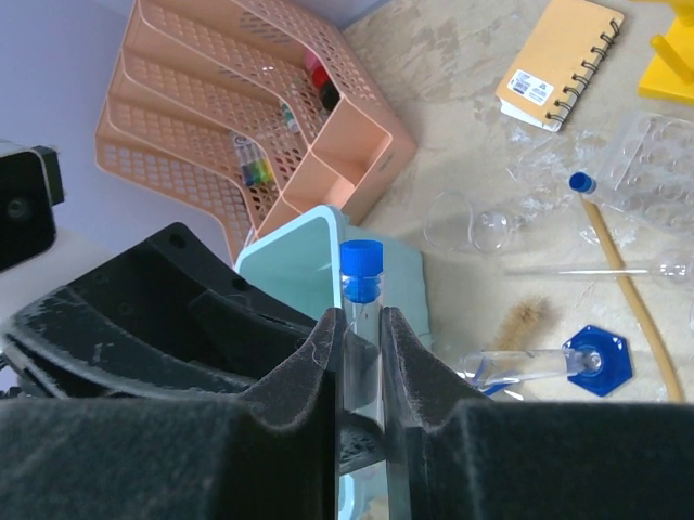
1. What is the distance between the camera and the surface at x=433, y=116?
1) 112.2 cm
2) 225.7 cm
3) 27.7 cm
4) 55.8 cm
4)
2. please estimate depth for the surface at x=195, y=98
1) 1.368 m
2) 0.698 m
2)
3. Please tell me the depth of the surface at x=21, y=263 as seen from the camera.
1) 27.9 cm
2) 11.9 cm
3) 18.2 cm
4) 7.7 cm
3)
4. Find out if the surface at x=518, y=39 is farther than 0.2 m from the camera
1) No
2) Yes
2)
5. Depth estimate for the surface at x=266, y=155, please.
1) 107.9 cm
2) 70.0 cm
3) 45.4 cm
2)
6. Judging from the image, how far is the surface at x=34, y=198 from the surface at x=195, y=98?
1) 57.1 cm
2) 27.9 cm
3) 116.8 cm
1)
